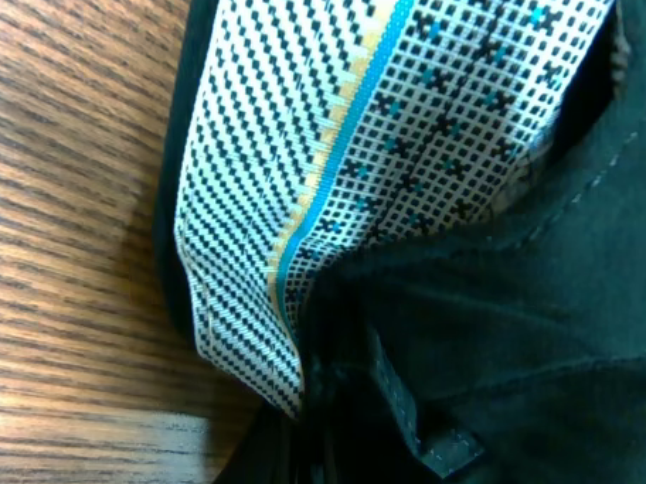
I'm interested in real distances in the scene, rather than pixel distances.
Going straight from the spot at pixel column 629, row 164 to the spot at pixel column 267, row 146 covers 3.5 in.
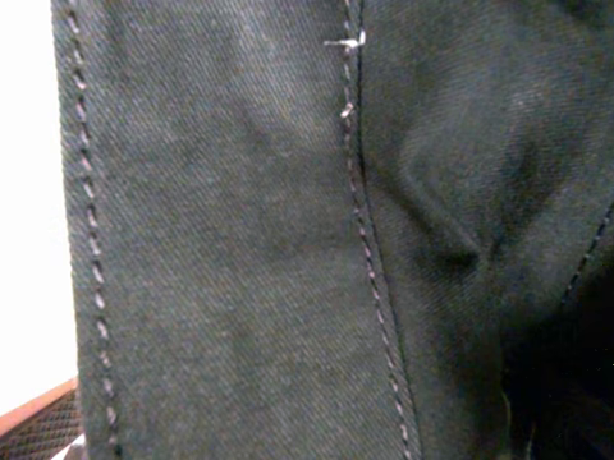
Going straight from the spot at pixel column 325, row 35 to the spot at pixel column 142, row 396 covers 2.6 in.
